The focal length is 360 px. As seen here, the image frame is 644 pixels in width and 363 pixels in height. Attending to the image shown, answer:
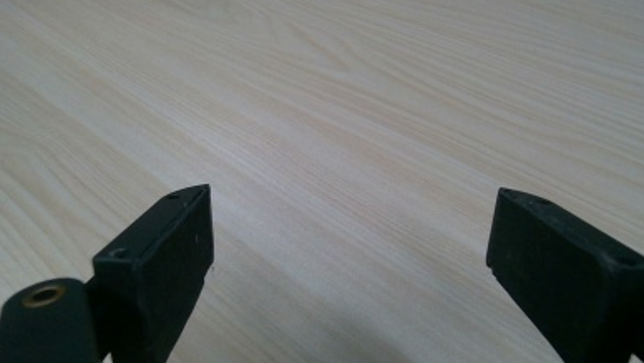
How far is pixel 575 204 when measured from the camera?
0.176m

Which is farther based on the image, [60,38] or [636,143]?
[60,38]

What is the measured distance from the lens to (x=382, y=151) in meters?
0.188

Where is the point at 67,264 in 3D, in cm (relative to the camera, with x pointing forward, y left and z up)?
(14.1, 10.2, -3.3)

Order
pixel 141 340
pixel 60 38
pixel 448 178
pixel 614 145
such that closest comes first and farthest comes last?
pixel 141 340, pixel 448 178, pixel 614 145, pixel 60 38

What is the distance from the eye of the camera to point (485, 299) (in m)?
0.144

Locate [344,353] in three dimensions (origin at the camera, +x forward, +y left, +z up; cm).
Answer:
(12.9, -0.8, -6.1)

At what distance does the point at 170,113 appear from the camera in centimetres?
19.4

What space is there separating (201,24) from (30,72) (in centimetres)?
10.8

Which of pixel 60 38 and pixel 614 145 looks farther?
pixel 60 38

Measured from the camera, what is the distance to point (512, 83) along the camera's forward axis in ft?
0.766

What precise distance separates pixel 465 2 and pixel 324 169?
0.721 feet

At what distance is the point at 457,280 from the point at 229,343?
0.302ft

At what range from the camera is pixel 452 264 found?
0.152 meters

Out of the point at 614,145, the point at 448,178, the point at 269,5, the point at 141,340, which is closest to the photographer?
the point at 141,340

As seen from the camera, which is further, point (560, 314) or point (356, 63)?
point (356, 63)

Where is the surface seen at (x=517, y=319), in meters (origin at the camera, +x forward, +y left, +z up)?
(0.140, -0.075, -0.053)

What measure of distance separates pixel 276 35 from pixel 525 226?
21.2 centimetres

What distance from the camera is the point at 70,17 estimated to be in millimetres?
244

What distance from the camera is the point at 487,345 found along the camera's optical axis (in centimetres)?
13.3

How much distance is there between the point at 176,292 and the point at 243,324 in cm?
6.4

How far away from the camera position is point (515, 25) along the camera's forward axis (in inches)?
11.04

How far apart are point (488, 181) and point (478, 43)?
0.425ft
